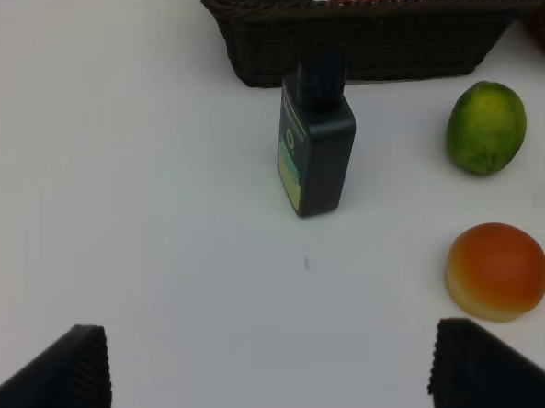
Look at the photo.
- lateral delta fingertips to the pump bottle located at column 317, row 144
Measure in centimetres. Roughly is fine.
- That's 4 cm right.
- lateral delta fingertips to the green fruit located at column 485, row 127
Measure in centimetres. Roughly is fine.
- That's 17 cm right.
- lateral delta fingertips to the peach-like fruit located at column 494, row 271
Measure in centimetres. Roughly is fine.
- That's 15 cm right.
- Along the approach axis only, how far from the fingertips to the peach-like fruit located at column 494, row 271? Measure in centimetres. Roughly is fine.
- Something like 20 cm.
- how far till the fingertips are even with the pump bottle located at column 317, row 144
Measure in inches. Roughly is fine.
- 9 in.
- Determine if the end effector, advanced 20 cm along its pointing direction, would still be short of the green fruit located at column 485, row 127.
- yes
